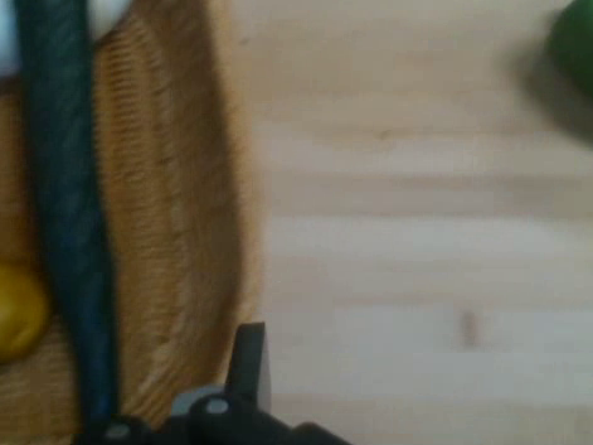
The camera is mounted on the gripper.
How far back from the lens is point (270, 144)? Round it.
0.42m
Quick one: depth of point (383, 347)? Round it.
0.39m
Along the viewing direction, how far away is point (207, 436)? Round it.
0.12m
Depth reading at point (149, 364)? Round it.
0.40m
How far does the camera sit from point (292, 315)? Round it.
0.40m
